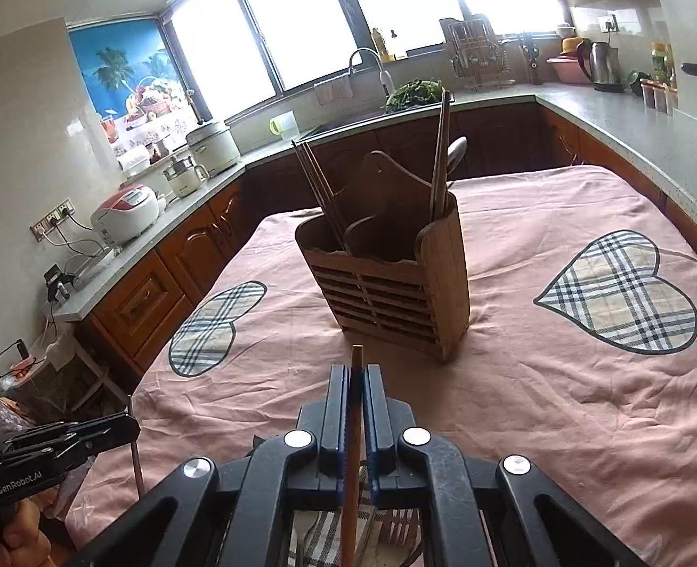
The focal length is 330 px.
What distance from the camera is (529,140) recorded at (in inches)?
44.36

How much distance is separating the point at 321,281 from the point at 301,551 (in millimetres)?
265

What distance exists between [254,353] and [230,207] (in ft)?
4.141

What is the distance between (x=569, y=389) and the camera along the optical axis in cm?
22.2

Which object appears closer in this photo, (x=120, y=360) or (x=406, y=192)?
(x=406, y=192)

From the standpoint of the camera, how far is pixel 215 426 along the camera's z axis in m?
0.320

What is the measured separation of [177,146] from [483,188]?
215.3 centimetres

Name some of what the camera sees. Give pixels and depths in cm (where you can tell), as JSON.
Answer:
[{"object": "wooden chopstick", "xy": [353, 484]}, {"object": "plaid heart", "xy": [622, 292], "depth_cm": 26.5}, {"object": "slatted wooden holder", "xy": [392, 292], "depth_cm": 28.4}, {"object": "pink cloth", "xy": [531, 404], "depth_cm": 22.8}, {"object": "spoon", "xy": [456, 153], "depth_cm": 23.5}, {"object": "thin dark chopstick", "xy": [135, 468]}]

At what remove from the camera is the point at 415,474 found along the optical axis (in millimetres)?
71

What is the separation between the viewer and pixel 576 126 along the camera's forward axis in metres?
0.689

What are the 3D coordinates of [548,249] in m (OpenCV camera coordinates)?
(0.261, -0.045, 0.372)

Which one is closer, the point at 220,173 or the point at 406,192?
the point at 406,192

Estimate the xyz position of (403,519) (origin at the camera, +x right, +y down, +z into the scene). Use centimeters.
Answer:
(4.0, 17.3, 19.4)

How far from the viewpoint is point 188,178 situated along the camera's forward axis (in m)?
1.504

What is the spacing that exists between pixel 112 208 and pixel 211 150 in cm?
71.0

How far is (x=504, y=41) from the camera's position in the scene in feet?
3.808

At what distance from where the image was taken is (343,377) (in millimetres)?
114

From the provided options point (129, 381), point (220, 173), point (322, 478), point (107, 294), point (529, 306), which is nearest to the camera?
point (322, 478)
